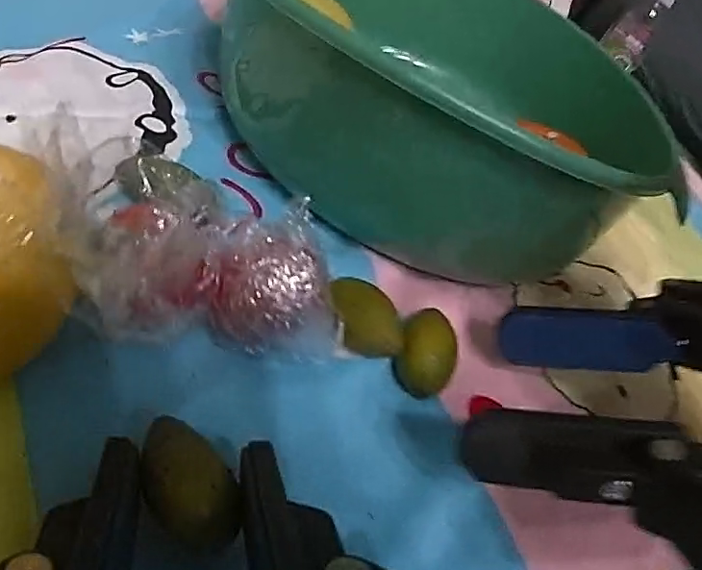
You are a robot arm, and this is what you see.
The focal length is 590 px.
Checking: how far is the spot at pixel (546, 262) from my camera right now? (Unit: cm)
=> That's 21.1 cm.
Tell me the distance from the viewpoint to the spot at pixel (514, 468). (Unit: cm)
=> It's about 12.6 cm away.
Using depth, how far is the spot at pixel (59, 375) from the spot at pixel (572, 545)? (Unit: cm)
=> Looks like 15.5 cm.
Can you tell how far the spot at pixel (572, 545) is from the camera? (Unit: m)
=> 0.159 m from the camera.
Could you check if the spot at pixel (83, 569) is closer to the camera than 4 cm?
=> no
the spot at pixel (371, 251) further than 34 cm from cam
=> no
